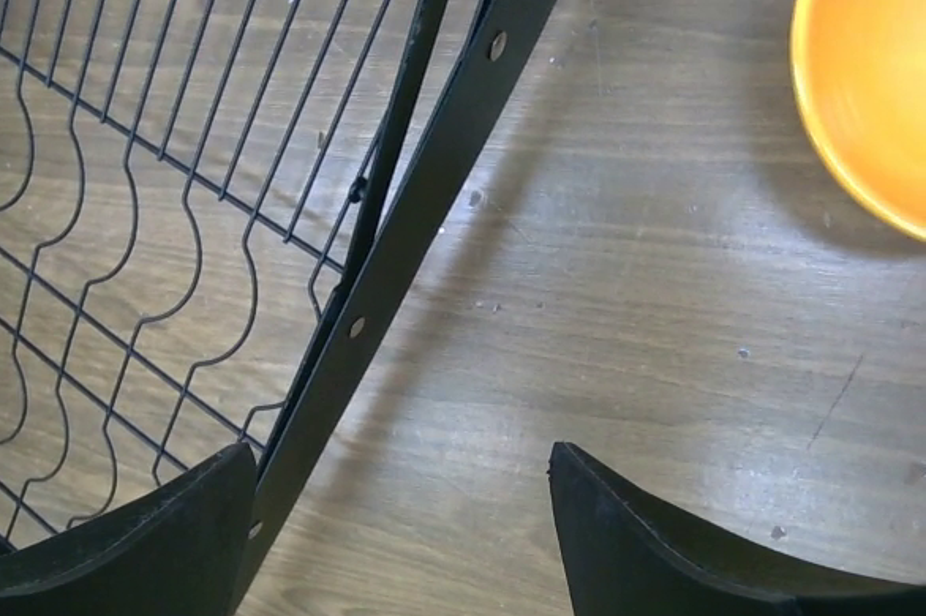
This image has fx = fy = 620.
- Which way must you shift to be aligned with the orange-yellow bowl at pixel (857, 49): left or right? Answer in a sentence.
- To bring the tool in line with the orange-yellow bowl at pixel (857, 49), nudge it right.
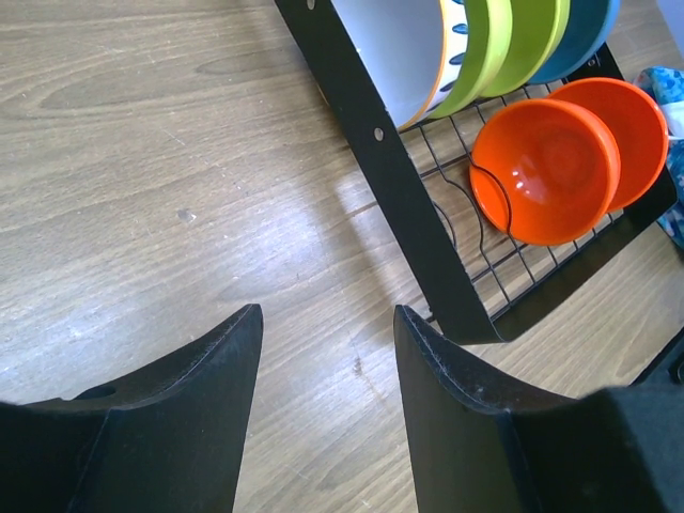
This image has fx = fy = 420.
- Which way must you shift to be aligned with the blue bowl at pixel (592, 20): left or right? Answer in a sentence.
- To bring the tool in line with the blue bowl at pixel (592, 20), nudge it right.
